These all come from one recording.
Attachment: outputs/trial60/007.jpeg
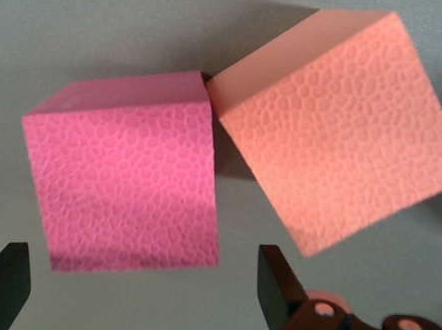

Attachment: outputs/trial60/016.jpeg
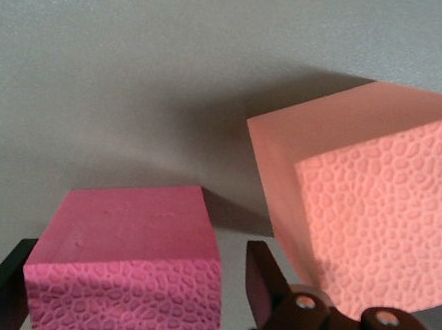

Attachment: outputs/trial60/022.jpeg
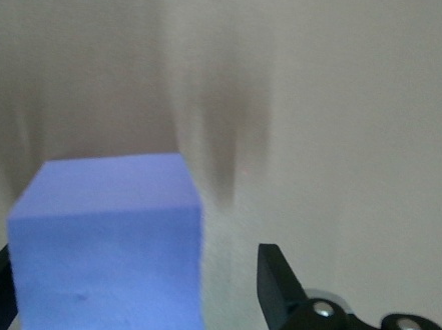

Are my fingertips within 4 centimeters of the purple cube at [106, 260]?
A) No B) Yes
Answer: A
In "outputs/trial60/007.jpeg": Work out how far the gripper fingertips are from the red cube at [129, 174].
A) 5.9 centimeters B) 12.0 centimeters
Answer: A
